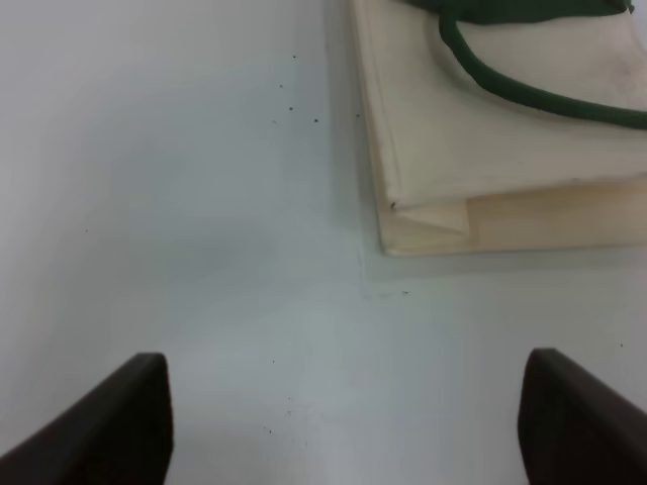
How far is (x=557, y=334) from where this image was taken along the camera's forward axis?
1.239 feet

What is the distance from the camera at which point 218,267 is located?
15.73 inches

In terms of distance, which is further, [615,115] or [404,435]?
[615,115]

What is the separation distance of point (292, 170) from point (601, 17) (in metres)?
0.281

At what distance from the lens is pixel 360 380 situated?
360mm

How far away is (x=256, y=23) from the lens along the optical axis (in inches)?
20.64

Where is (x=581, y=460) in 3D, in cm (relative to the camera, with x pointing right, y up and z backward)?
(3.7, -3.2, -9.2)

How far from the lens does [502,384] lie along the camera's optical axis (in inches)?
14.18

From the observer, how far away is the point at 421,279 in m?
0.396

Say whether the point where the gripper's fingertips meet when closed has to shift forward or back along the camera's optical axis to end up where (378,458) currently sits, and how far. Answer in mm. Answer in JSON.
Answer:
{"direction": "forward", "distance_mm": 214}

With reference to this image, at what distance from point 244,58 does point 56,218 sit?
0.644 ft

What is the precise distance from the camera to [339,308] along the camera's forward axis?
38.5 cm

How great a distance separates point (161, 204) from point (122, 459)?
1.149ft

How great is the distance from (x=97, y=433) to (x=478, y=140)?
1.213 feet

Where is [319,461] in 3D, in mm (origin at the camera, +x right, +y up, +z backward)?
(-5, -117, -336)

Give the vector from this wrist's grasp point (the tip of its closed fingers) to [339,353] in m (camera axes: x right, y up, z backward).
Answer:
(0.003, -0.034, -0.245)

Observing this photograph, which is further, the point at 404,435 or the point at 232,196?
the point at 232,196

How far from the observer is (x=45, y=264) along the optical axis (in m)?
0.400

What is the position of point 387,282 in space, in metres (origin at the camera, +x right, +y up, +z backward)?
(0.038, -0.023, -0.395)

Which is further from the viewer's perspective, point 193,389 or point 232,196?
point 232,196

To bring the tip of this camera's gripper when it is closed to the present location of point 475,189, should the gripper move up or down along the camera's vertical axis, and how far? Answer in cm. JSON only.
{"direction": "up", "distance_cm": 6.6}

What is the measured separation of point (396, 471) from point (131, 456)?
26.5 cm

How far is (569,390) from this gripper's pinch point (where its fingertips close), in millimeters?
43

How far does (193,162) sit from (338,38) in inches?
6.65

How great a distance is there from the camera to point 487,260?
0.405 m
